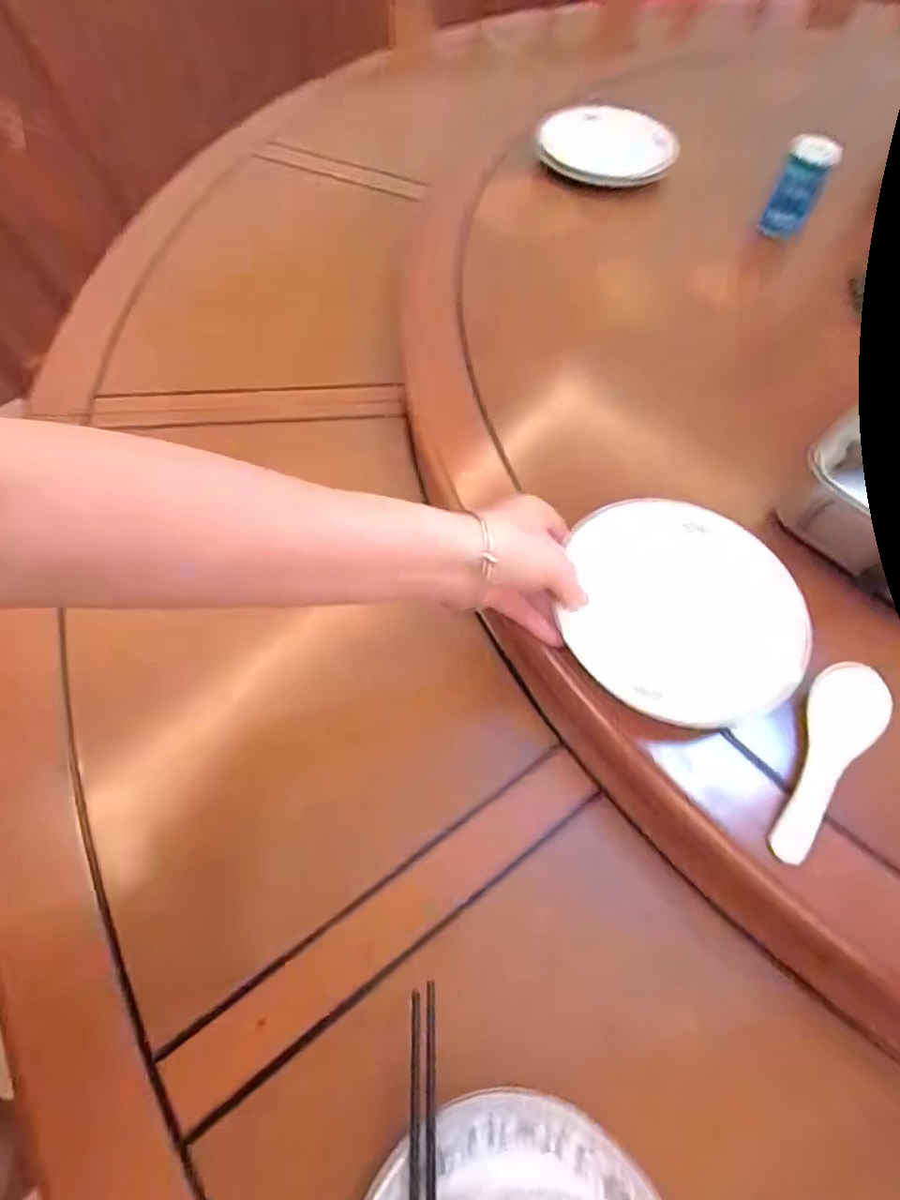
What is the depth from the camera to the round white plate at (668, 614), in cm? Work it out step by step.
Opposite edges: (555, 614), (809, 614)
Physical span across the view ≈ 18.1 cm
Apparent span = 809 − 555 = 254 px
Focal length ≈ 560 px
Depth = focal length × physical span ÷ apparent span = 560 × 18.1 ÷ 254 = 39.9 cm
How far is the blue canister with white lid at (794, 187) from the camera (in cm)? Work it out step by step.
Opposite edges: (824, 136), (771, 239)
Physical span across the view ≈ 12.3 cm
Apparent span = √((824 − 771)² + (239 − 136)²) = 116 px
Depth = focal length × physical span ÷ apparent span = 560 × 12.3 ÷ 116 = 59.4 cm
